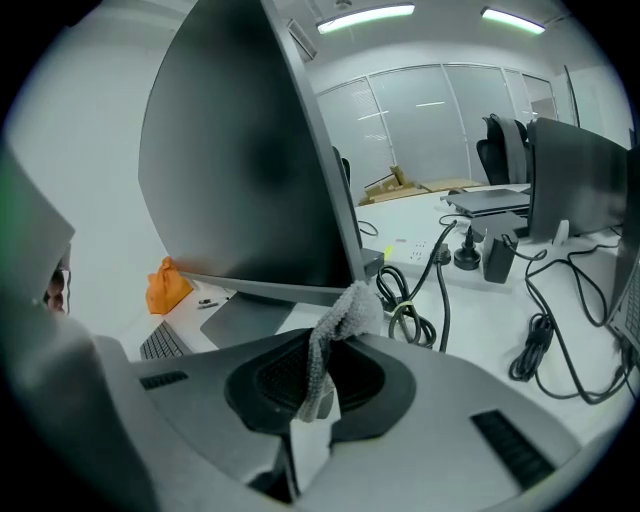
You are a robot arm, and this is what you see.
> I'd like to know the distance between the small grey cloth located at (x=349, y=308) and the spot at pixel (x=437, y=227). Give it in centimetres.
Close to 43.1 cm.
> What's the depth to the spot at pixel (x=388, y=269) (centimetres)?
22.5 cm from the camera.
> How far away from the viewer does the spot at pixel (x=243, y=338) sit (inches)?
9.0 in or so.
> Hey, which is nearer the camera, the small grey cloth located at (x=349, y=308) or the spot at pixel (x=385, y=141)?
It looks like the small grey cloth located at (x=349, y=308) is nearer.
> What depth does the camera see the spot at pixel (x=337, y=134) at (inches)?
About 78.1 in from the camera.
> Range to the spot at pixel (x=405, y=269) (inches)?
I'd estimate 9.6 in.
